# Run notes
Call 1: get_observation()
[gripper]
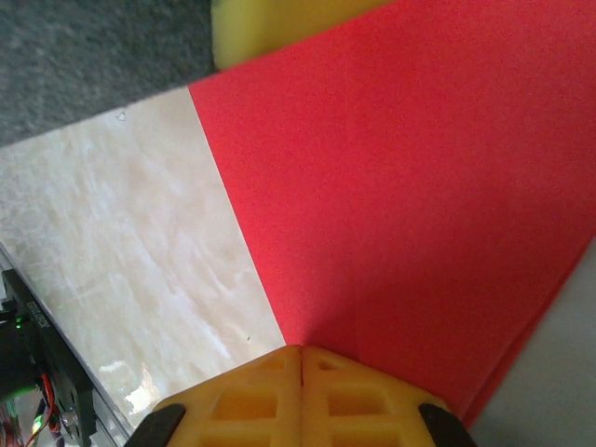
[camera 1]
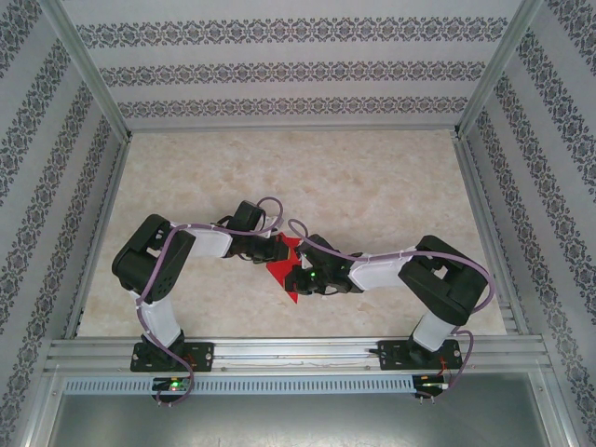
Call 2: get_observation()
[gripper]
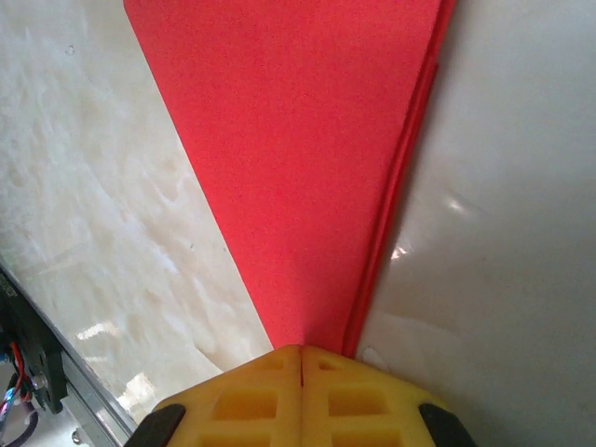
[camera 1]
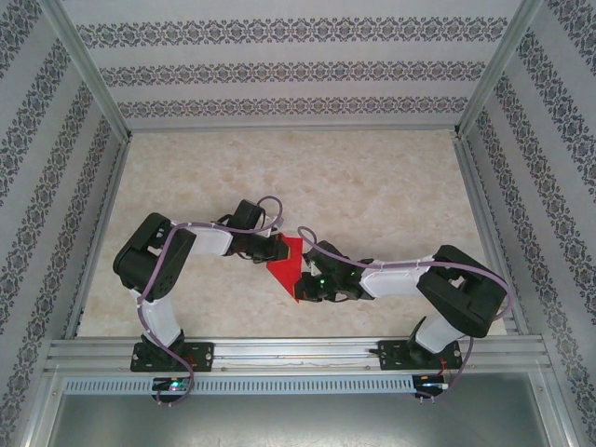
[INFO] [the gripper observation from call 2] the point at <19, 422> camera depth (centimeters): 31.7
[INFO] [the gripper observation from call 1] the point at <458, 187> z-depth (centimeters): 5.8
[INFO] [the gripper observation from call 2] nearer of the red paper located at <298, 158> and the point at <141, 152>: red paper located at <298, 158>
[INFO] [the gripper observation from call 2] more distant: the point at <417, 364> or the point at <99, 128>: point at <99, 128>
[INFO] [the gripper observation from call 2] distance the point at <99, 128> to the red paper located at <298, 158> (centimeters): 9.8
